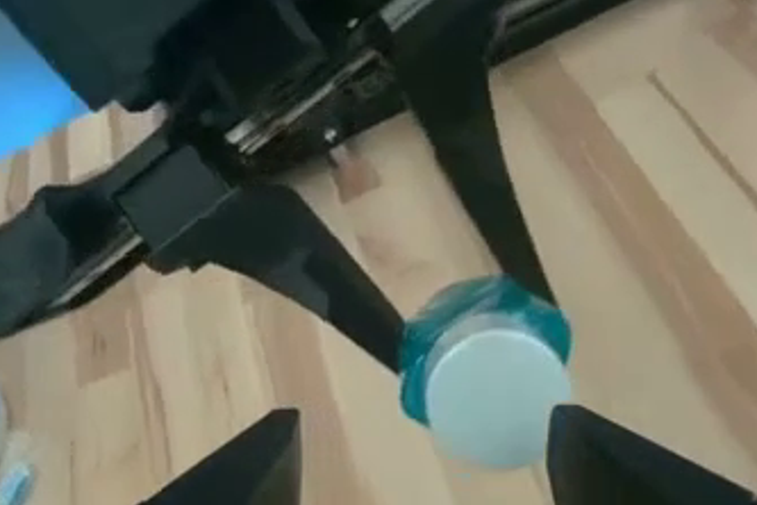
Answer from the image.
wrist-cam gripper alignment to the white cap near [501, 383] - right: 0.01 m and up: 0.01 m
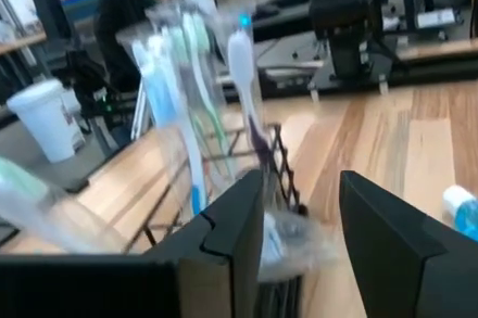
wrist-cam gripper alignment to the toothbrush near [195, 28] - left: 0.07 m and up: 0.03 m
